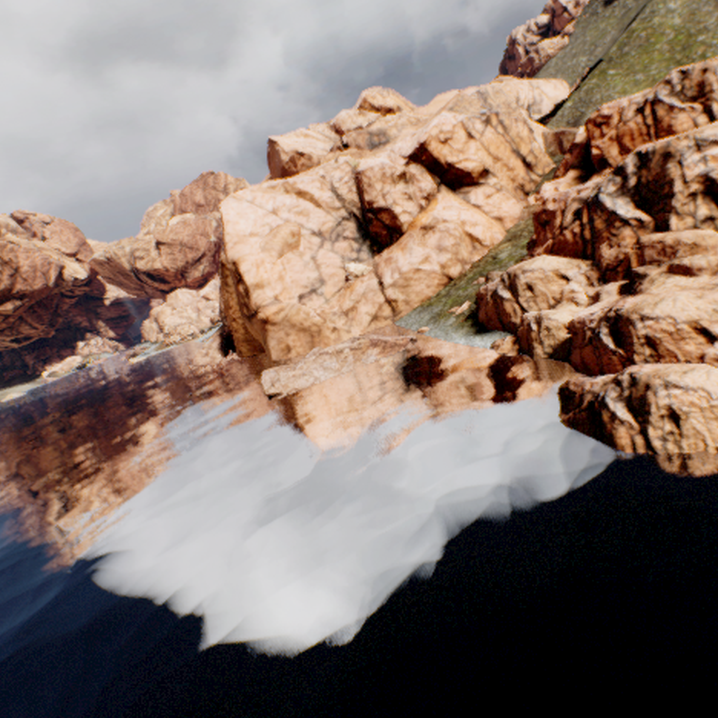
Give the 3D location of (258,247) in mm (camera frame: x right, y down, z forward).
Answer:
(-11771, -13193, 57693)

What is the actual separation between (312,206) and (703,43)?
59883 millimetres

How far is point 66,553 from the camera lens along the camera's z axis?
2427 cm

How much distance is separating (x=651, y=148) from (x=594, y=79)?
60.2 m

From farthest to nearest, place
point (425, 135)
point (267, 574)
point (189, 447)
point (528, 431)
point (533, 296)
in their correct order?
point (425, 135) > point (189, 447) > point (533, 296) > point (528, 431) > point (267, 574)

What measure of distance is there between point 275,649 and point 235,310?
49.6 metres

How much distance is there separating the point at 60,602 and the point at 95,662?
5.42 metres

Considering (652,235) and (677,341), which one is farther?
(652,235)

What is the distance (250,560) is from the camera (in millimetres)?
18280

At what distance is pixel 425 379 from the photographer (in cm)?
3093

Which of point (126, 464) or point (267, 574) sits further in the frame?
point (126, 464)

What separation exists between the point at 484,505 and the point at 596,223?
20.6 metres

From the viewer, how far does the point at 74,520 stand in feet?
91.8

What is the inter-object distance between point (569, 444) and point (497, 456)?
272 centimetres

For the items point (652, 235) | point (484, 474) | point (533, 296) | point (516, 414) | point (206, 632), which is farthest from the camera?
point (533, 296)

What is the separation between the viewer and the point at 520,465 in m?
18.1

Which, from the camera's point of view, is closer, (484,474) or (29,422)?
(484,474)

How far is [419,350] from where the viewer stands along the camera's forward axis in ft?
125

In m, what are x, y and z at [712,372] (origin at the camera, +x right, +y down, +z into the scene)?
(11.92, 0.42, 16.16)

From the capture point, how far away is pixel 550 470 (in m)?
17.2

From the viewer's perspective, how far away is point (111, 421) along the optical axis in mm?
51289

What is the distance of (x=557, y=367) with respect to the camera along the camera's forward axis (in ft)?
84.6

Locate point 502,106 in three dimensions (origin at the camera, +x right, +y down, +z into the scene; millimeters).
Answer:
(19148, -33709, 63332)
